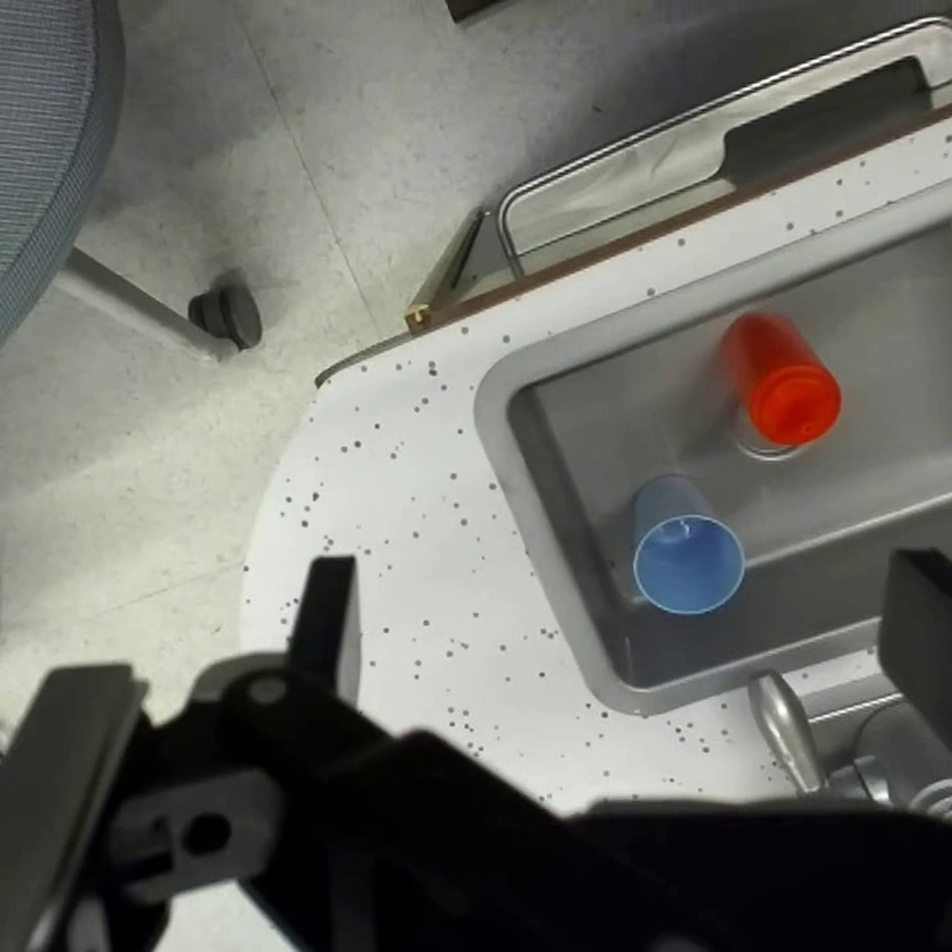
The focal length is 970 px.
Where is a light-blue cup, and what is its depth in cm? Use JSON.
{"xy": [685, 563], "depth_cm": 45.2}
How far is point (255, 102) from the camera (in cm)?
92.2
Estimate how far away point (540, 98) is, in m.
0.894
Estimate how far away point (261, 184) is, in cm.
94.8
